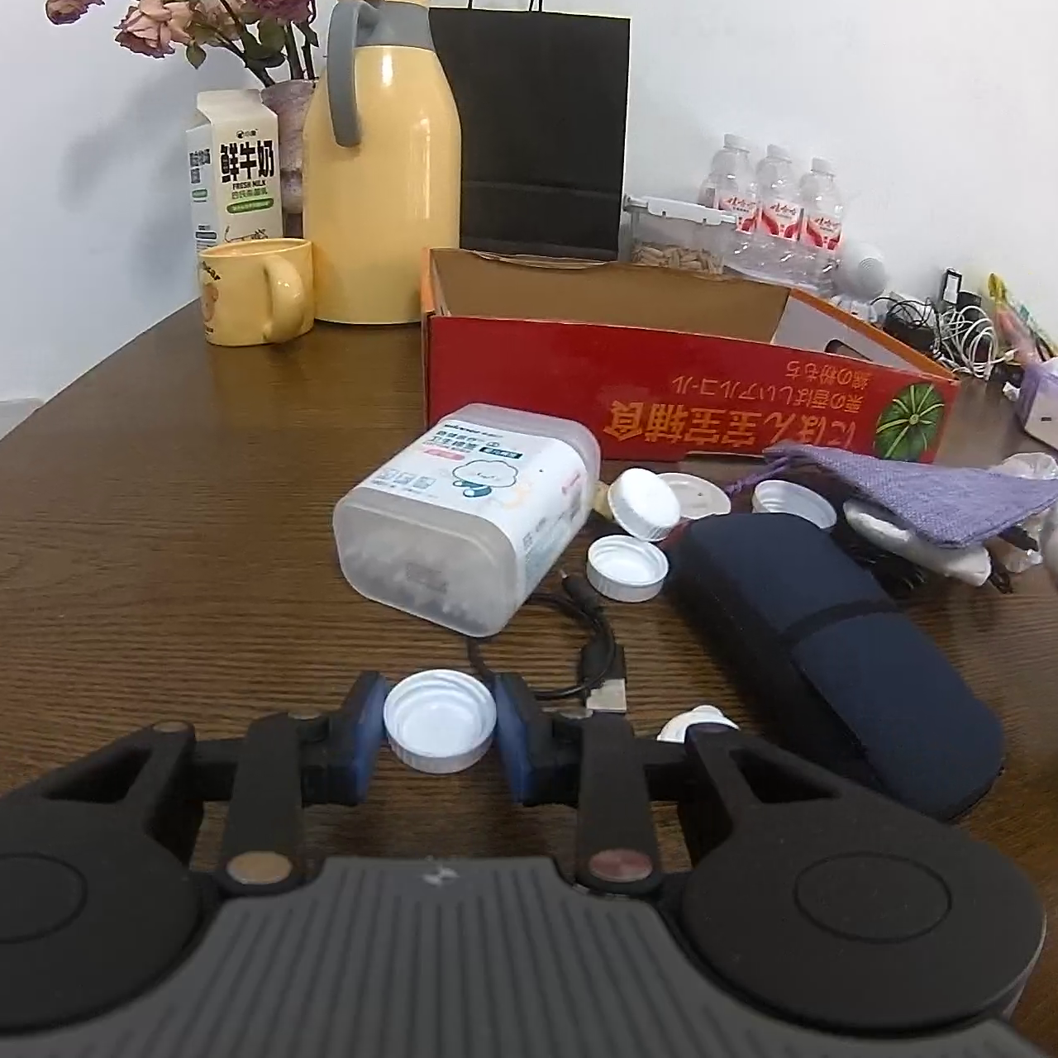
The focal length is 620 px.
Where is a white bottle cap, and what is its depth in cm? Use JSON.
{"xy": [645, 507], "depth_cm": 22.5}
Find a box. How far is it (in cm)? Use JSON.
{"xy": [664, 362], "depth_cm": 27.1}
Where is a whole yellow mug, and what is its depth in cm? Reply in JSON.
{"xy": [255, 287], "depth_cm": 43.3}
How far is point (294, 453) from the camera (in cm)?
30.8
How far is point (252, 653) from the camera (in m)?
0.192
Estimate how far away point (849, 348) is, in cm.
38.7
